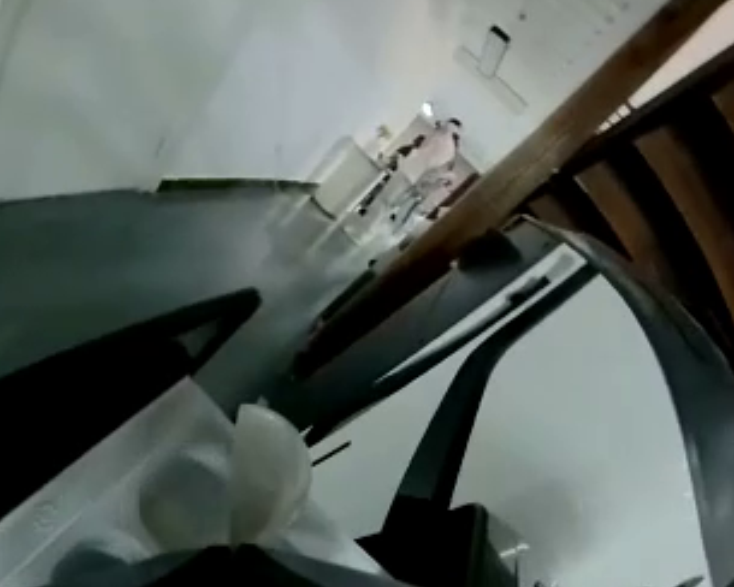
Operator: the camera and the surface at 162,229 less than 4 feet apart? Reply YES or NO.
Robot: NO
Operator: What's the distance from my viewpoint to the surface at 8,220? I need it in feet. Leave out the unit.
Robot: 3.3
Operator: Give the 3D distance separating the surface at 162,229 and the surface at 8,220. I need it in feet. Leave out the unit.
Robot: 2.5
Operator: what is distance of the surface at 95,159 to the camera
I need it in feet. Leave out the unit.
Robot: 4.4
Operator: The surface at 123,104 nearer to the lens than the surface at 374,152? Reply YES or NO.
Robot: YES
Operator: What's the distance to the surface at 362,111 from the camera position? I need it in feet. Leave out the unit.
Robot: 11.6
